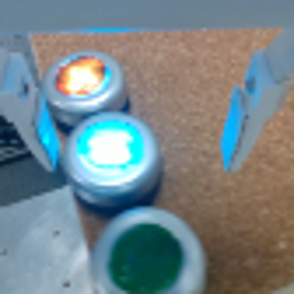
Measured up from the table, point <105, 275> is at 30 mm.
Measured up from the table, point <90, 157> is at 43 mm.
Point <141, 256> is 35 mm above the table.
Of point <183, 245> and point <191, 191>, point <191, 191> is lower.
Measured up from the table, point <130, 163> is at 39 mm.
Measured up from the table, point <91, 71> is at 42 mm.
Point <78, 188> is 27 mm above the table.
